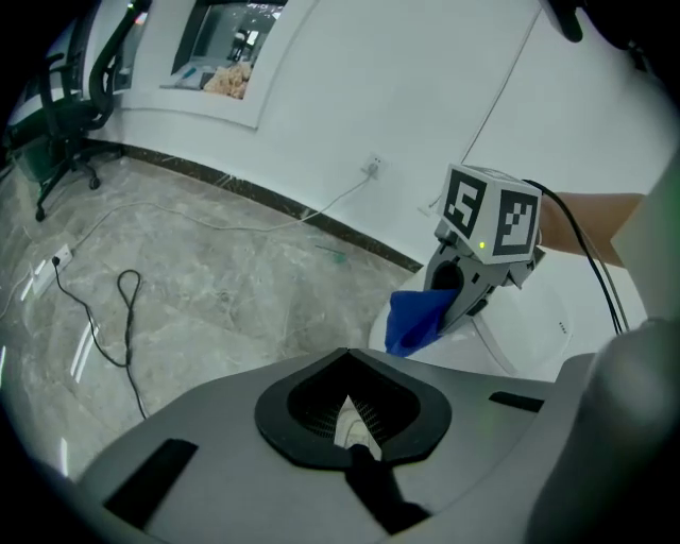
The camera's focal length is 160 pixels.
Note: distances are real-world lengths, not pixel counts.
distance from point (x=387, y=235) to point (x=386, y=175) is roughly 31.9 cm
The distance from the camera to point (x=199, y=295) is 39.7 cm.
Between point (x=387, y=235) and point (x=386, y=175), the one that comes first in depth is point (x=386, y=175).
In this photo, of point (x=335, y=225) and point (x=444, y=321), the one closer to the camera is point (x=444, y=321).
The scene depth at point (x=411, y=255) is 95.5 cm.
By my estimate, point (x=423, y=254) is 94.7 cm from the camera.
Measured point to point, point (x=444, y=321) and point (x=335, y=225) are 73.7 cm apart.
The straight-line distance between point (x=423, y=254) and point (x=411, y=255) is 7.8 cm.
